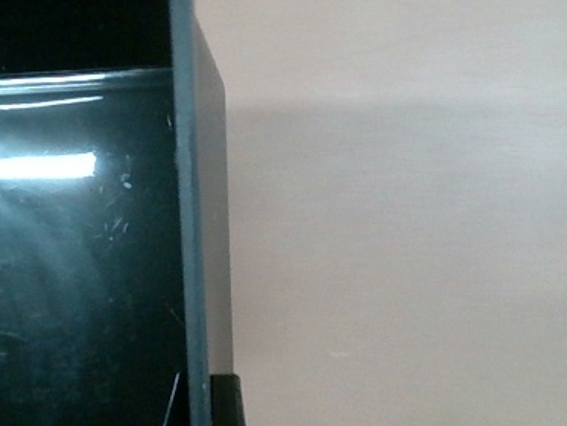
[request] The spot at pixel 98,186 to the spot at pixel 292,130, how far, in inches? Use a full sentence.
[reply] In the real scene, the spot at pixel 98,186 and the spot at pixel 292,130 are separated by 6 inches, point to point.
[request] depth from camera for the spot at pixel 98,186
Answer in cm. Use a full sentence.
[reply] The distance from the camera to the spot at pixel 98,186 is 22 centimetres.
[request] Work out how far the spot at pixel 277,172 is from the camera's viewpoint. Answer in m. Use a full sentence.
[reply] The spot at pixel 277,172 has a depth from the camera of 0.34 metres.
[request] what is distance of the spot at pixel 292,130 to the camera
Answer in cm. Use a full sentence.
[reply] From the lens, the spot at pixel 292,130 is about 34 centimetres away.
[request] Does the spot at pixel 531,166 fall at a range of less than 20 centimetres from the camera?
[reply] no
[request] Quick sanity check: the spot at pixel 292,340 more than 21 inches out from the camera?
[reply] no
